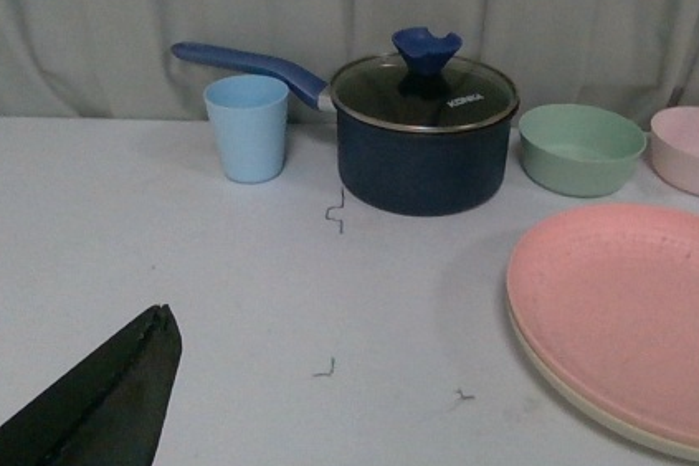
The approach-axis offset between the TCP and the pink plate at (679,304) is 28.6 cm.
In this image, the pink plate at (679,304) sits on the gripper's right.
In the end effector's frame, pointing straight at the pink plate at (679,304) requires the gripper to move down.
